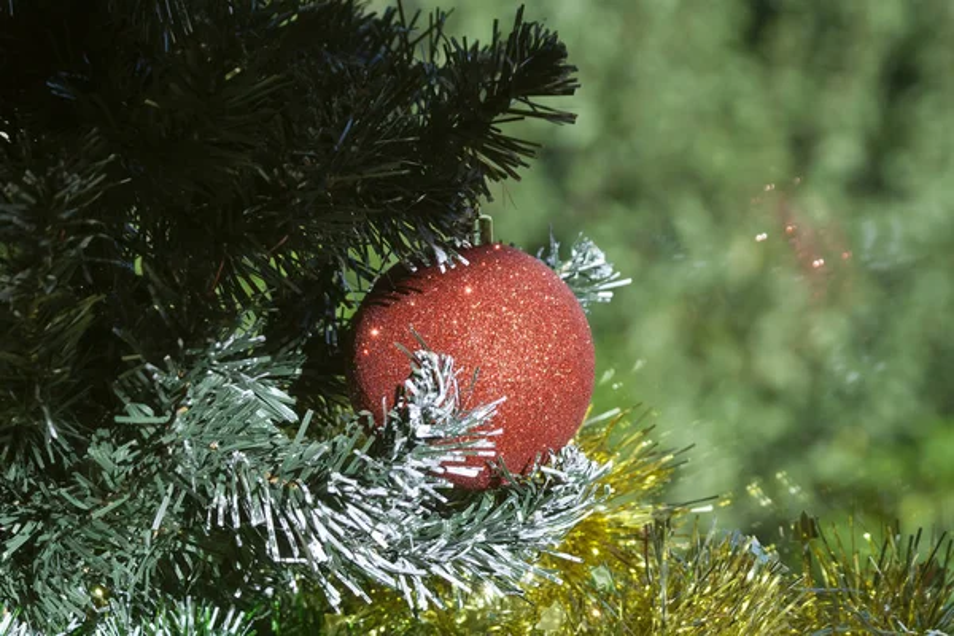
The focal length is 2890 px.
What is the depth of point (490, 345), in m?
0.828
